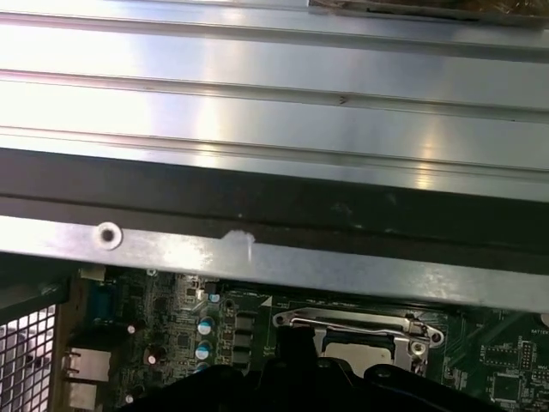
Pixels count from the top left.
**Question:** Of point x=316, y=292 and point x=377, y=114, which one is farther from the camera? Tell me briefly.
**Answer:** Of point x=377, y=114 and point x=316, y=292, the camera is farther from point x=377, y=114.

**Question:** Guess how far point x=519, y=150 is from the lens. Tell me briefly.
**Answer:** Point x=519, y=150 is at a depth of 23.1 centimetres.

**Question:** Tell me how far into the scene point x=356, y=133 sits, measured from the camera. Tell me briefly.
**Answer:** Point x=356, y=133 lies at roughly 23.8 centimetres from the camera.

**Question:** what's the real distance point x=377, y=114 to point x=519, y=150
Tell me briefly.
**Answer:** distance from point x=377, y=114 to point x=519, y=150 is roughly 10.0 centimetres

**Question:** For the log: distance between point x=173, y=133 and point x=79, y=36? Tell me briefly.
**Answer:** Taking depth into account, point x=173, y=133 and point x=79, y=36 are 9.5 centimetres apart.

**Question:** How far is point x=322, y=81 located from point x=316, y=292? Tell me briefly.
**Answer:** Point x=316, y=292 lies at a distance from point x=322, y=81 of about 14.2 centimetres.

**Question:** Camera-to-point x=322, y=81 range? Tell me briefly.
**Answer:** The z-distance from the camera to point x=322, y=81 is 23.6 centimetres.

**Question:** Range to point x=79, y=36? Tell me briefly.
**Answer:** Seen from the camera, point x=79, y=36 lies at a depth of 23.6 centimetres.

